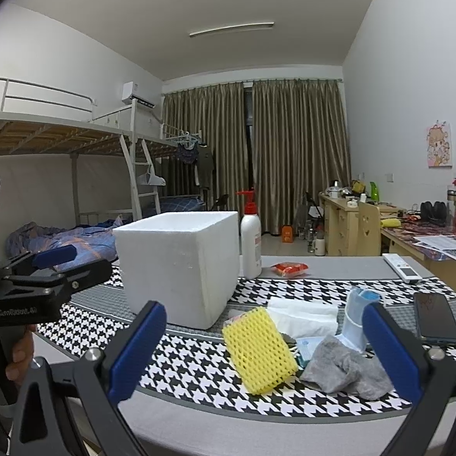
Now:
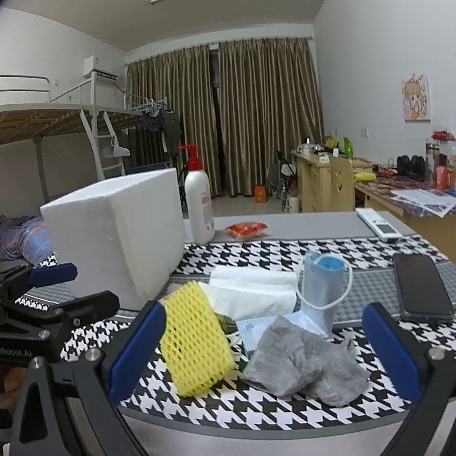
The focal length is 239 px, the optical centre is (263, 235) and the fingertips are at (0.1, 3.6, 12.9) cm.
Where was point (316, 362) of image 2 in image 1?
[357, 366]
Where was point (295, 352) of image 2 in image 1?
[342, 359]
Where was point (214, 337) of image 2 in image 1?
[279, 349]
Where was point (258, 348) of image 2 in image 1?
[313, 358]
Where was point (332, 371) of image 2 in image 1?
[367, 374]
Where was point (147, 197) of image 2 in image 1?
[220, 235]
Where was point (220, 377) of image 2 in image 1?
[282, 380]
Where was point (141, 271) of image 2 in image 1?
[210, 297]
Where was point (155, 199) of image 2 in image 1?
[224, 237]
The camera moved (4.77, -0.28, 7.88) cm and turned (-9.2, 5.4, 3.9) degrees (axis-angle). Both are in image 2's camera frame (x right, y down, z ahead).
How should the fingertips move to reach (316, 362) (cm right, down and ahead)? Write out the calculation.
Match in image 1: (357, 366)
Lens distortion: too large to triangulate
Depth ≈ 17.4 cm
Right of the camera ≈ 4.4 cm
Down from the camera ≈ 10.5 cm
Offset = (right, down, depth) - fingertips = (4.4, 10.5, 17.4) - (0.1, 3.6, 12.9) = (4.3, 6.9, 4.5) cm
Between the fingers? no
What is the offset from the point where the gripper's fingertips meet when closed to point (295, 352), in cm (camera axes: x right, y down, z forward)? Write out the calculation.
Match in image 1: (342, 359)
Lens distortion: too large to triangulate
Depth ≈ 18.0 cm
Right of the camera ≈ 2.6 cm
Down from the camera ≈ 9.8 cm
Offset = (right, down, depth) - fingertips = (2.6, 9.8, 18.0) - (0.1, 3.6, 12.9) = (2.5, 6.2, 5.1) cm
Between the fingers? no
